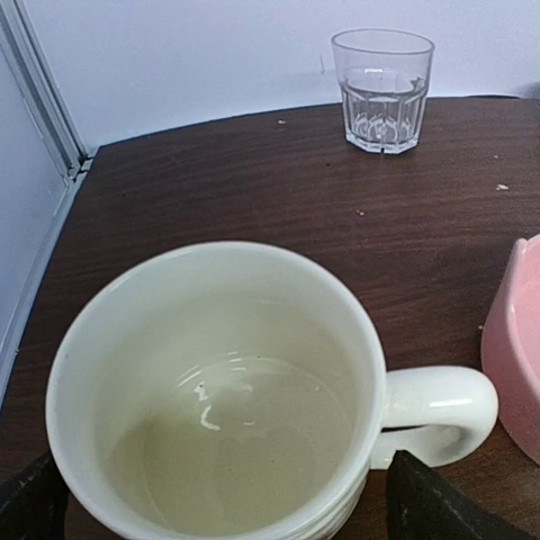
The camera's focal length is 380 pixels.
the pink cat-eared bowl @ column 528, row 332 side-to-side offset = right 15.1 cm
